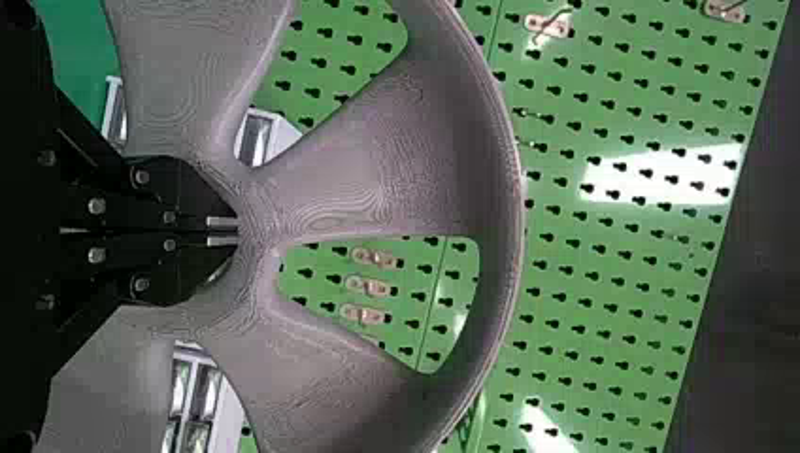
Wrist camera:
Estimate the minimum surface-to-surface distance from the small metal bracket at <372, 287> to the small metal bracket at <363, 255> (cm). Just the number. 2
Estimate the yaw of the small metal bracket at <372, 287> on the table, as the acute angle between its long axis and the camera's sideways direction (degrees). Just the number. 15
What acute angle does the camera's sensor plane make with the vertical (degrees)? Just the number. 85
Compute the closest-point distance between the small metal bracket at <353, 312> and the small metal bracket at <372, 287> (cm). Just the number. 2
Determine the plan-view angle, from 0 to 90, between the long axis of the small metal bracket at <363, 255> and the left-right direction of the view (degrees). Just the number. 13
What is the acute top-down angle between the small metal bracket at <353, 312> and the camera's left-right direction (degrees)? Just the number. 17
